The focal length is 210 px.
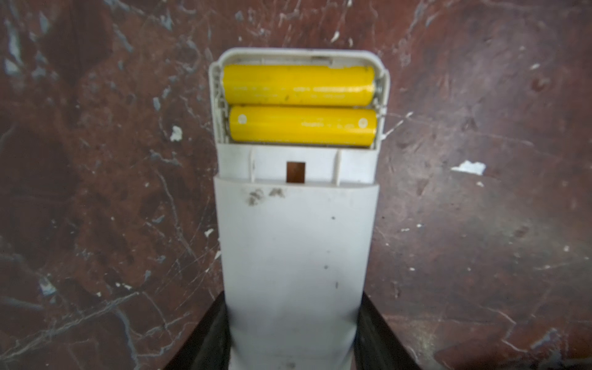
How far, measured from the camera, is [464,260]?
85 mm

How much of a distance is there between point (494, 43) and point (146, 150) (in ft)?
0.430

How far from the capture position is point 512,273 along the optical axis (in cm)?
8.4

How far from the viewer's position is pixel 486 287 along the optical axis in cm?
8.7

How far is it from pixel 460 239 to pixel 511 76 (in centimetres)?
5.6

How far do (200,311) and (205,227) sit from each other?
1.88 inches

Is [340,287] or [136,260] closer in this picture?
[340,287]

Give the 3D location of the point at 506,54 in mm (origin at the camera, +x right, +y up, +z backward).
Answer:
(67, 38, -65)

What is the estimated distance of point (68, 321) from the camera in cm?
12.4

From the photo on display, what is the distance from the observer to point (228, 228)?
0.069 metres

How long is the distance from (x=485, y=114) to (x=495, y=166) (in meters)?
0.018

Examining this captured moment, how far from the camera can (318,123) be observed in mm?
61

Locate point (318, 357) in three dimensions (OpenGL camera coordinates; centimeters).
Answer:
(0.9, -6.4, -8.2)

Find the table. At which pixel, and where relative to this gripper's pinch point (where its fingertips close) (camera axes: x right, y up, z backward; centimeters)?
[96,192], offset (-9.3, 4.7, -0.3)

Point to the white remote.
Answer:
(294, 240)

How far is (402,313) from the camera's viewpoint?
96 millimetres

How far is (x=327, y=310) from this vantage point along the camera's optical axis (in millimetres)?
76
